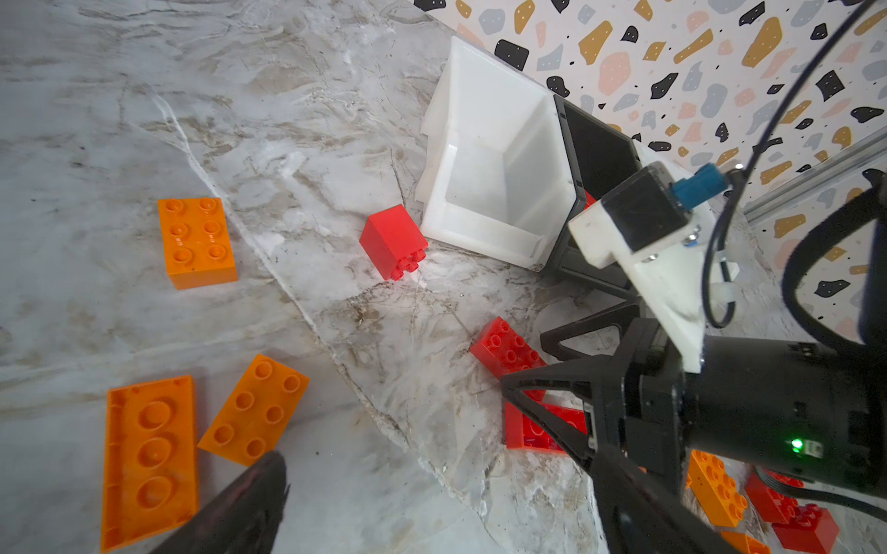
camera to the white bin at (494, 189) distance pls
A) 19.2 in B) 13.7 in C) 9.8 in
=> B)
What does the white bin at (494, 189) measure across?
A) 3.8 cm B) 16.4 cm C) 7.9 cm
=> B)
